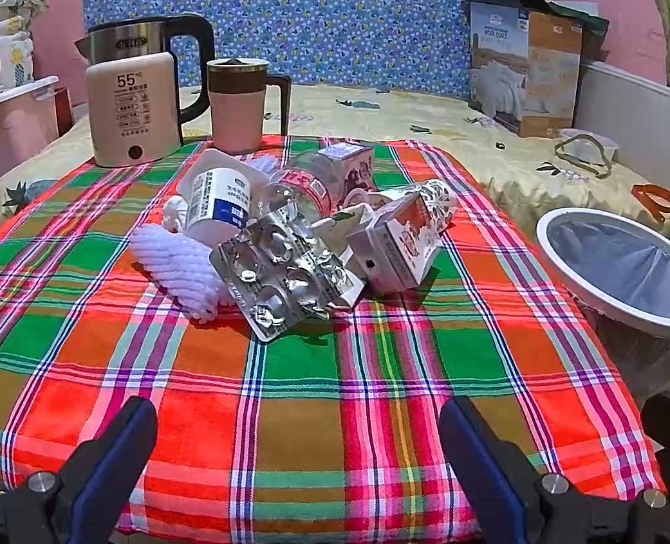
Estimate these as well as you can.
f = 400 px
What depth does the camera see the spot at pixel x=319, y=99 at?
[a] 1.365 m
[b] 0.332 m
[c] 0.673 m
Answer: [a]
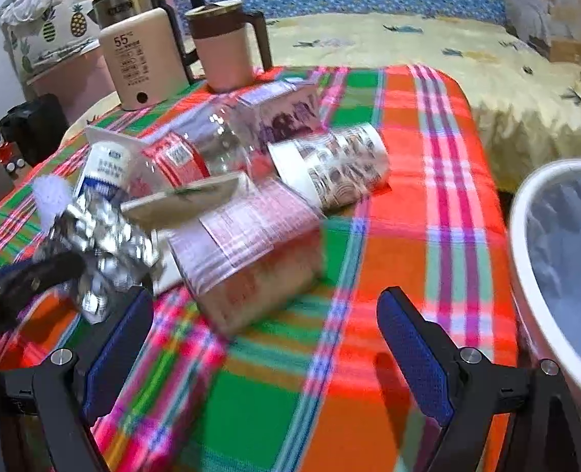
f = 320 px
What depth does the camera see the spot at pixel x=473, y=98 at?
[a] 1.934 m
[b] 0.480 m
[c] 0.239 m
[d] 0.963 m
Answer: [b]
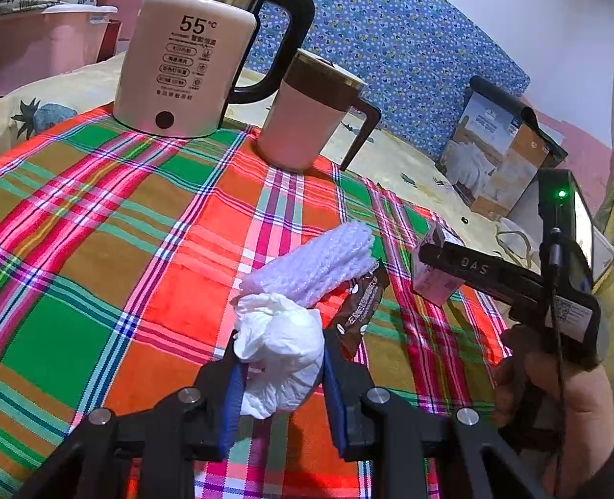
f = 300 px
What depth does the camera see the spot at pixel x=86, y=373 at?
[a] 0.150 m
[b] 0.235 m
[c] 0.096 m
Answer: [c]
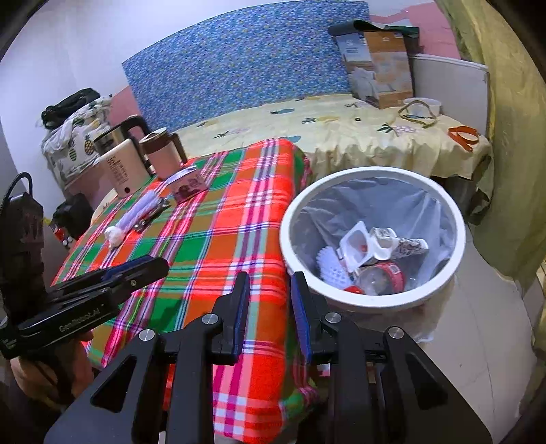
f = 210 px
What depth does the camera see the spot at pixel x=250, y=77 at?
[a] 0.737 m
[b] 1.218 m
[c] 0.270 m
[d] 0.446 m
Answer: [b]
